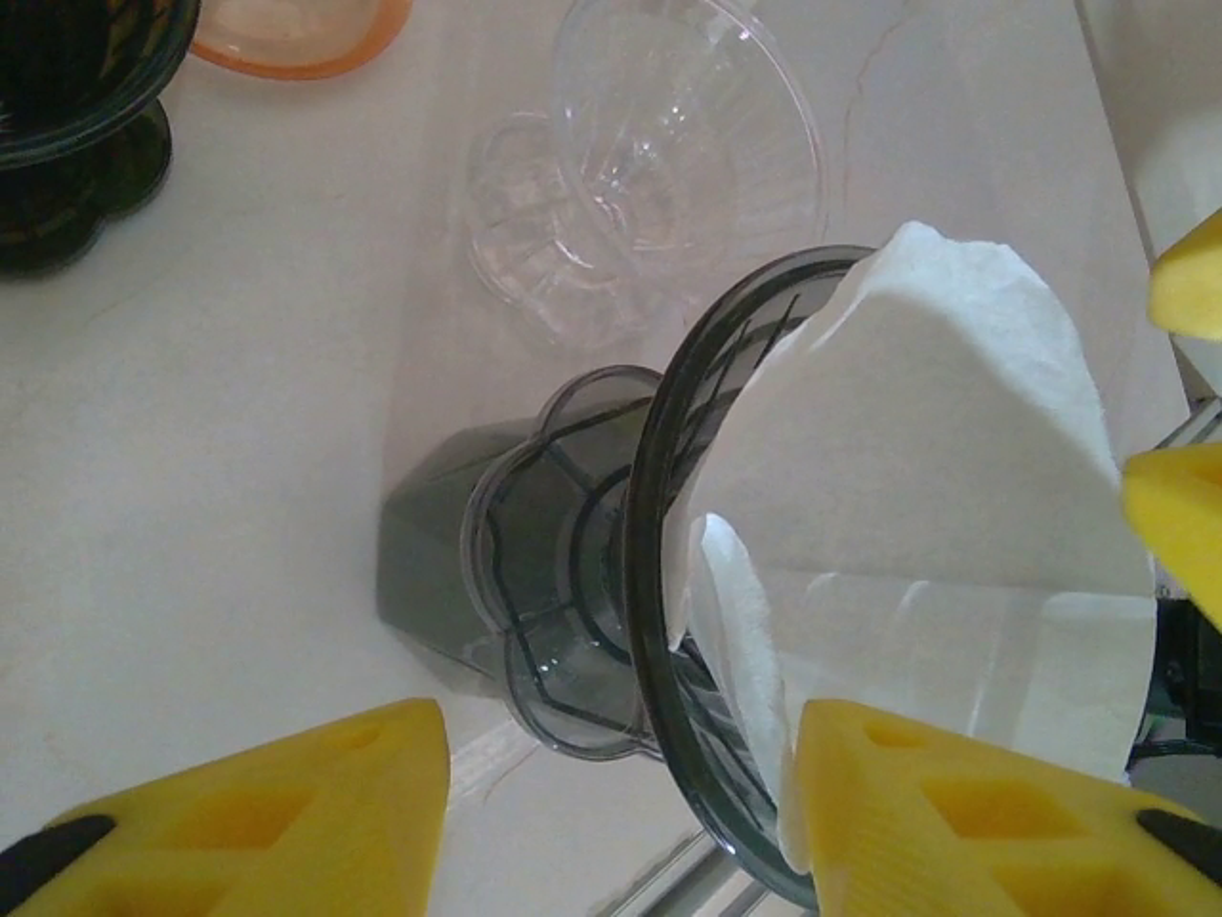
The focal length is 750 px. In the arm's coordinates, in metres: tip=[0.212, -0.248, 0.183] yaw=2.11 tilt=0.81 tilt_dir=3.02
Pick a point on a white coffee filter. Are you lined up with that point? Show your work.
White coffee filter: at (919, 440)
Going straight down, the gripper lands at: (334, 644)
Gap right in the picture: about 0.075 m
Gap up in the picture: about 0.046 m
Picture right, in the arm's axes = (cos(yaw), sin(yaw)) = (cos(2.11), sin(2.11)) = (-0.513, 0.858)
Picture up, in the arm's axes = (-sin(yaw), cos(yaw)) = (-0.858, -0.513)
Move = gap right * picture right + gap up * picture up = 0.075 * (-0.513, 0.858) + 0.046 * (-0.858, -0.513) = (-0.078, 0.041) m
New position = tip + move = (0.212, -0.248) + (-0.078, 0.041) = (0.134, -0.207) m
Distance to move = sqrt((-0.078)^2 + 0.041^2) = 0.088 m
Lined up (within 0.02 m)? 0.088 >= 0.02, so no
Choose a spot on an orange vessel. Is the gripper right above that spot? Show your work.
Orange vessel: at (306, 27)
Going straight down, the gripper lands at: (334, 644)
Gap right in the picture: about -0.022 m
Gap up in the picture: about 0.202 m
Picture right, in the arm's axes = (cos(yaw), sin(yaw)) = (cos(2.11), sin(2.11)) = (-0.513, 0.858)
Picture up, in the arm's axes = (-sin(yaw), cos(yaw)) = (-0.858, -0.513)
Move = gap right * picture right + gap up * picture up = -0.022 * (-0.513, 0.858) + 0.202 * (-0.858, -0.513) = (-0.162, -0.123) m
New position = tip + move = (0.212, -0.248) + (-0.162, -0.123) = (0.050, -0.371) m
Distance to move = sqrt((-0.162)^2 + (-0.123)^2) = 0.203 m
Lined up (within 0.02 m)? 0.203 >= 0.02, so no
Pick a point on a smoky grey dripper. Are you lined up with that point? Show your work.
Smoky grey dripper: at (573, 593)
Going straight down, the gripper lands at: (334, 644)
Gap right in the picture: about 0.031 m
Gap up in the picture: about 0.017 m
Picture right, in the arm's axes = (cos(yaw), sin(yaw)) = (cos(2.11), sin(2.11)) = (-0.513, 0.858)
Picture up, in the arm's axes = (-sin(yaw), cos(yaw)) = (-0.858, -0.513)
Move = gap right * picture right + gap up * picture up = 0.031 * (-0.513, 0.858) + 0.017 * (-0.858, -0.513) = (-0.030, 0.018) m
New position = tip + move = (0.212, -0.248) + (-0.030, 0.018) = (0.182, -0.230) m
Distance to move = sqrt((-0.030)^2 + 0.018^2) = 0.035 m
Lined up (within 0.02 m)? 0.035 >= 0.02, so no
